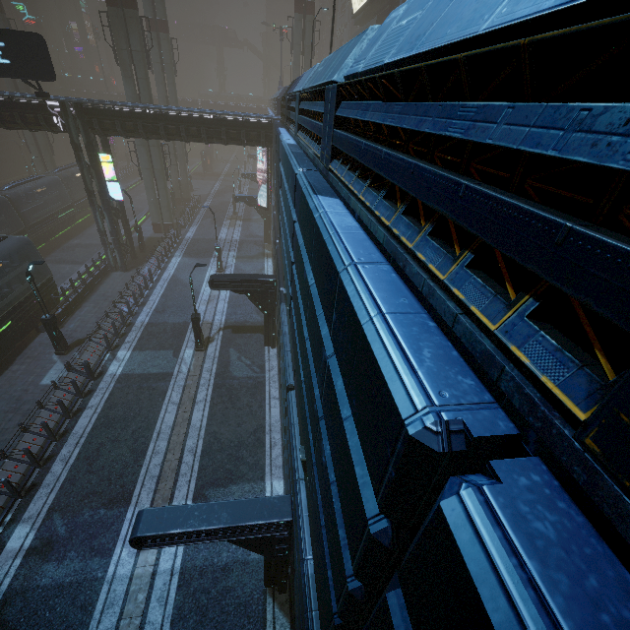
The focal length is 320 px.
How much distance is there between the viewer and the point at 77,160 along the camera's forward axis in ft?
71.5

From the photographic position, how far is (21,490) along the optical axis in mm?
11836

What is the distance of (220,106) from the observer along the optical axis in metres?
65.9

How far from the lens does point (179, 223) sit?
118 ft

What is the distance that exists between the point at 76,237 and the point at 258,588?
38559 mm

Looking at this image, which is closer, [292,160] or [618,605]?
[618,605]

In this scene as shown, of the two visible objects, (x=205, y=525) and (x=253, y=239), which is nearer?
(x=205, y=525)

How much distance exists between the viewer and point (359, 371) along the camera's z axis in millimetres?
2062

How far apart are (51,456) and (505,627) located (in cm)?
1754

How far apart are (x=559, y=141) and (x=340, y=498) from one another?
2.73 meters

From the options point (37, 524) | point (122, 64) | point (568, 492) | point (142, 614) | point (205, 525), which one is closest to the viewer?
point (568, 492)

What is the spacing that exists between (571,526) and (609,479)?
0.63 ft

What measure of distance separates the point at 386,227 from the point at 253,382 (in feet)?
51.7

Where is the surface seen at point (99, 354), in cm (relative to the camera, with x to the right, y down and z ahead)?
(-1218, 226, 1784)

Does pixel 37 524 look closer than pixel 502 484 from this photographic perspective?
No

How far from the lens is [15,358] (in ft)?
57.4

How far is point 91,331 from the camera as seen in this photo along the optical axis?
786 inches

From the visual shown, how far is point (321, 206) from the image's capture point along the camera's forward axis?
13.1 ft

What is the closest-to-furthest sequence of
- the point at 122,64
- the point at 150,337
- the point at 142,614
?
the point at 142,614, the point at 150,337, the point at 122,64

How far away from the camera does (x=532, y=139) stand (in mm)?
1271

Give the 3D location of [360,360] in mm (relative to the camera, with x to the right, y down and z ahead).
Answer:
(296, 296, 2039)

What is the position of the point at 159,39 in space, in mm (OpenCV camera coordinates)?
(-16627, -29506, 33781)

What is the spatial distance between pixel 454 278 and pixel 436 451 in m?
0.96
